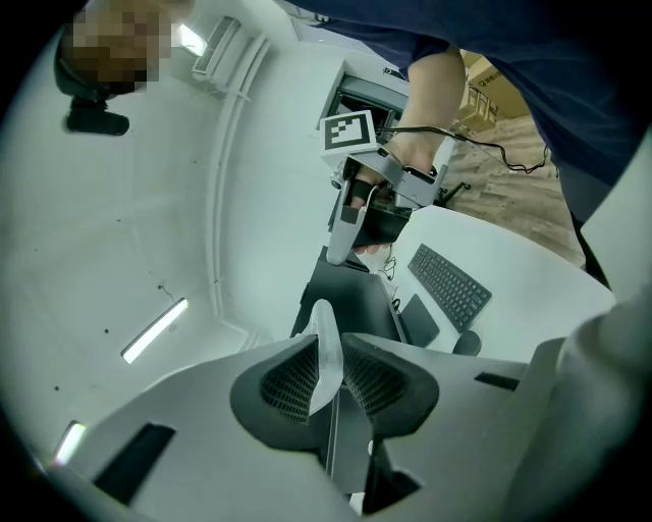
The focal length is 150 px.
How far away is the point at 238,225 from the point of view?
2.283 meters

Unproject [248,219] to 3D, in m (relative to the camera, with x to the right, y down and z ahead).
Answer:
(-1.262, -0.634, 2.232)

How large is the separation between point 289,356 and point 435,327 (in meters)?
0.532

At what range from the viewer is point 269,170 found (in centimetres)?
191.4

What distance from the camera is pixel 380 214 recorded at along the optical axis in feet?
0.662

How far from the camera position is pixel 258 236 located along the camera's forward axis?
2326mm

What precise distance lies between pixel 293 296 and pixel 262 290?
627 mm

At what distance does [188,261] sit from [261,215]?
1.609m

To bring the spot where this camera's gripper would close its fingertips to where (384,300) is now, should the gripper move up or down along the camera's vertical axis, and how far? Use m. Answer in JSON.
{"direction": "down", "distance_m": 0.102}

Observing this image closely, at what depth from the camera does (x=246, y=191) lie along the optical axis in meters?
2.053

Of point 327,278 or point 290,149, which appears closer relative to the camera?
point 327,278

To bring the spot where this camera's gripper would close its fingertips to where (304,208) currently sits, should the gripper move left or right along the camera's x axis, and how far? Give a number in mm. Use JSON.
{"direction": "left", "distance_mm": 344}

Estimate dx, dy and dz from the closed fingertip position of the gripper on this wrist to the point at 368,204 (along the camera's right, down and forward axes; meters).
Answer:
(0.038, -0.117, 0.057)

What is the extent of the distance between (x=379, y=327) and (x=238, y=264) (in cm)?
280.4

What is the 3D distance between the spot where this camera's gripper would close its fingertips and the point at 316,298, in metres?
0.374

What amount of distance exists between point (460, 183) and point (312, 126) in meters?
1.898

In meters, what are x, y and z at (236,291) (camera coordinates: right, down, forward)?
(-1.862, 0.645, 2.847)

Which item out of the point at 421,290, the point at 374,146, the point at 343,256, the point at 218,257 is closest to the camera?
the point at 374,146

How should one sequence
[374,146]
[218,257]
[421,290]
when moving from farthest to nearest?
[218,257] → [421,290] → [374,146]

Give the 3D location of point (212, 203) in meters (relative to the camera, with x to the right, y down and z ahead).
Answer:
(-1.654, -0.808, 1.827)

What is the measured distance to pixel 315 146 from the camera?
1.743 metres

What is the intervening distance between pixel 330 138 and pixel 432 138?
0.446 feet

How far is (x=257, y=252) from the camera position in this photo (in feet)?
8.022

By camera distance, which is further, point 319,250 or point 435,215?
point 319,250

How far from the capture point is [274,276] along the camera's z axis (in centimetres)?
260.3

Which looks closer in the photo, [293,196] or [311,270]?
[293,196]

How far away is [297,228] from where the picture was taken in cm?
222.8
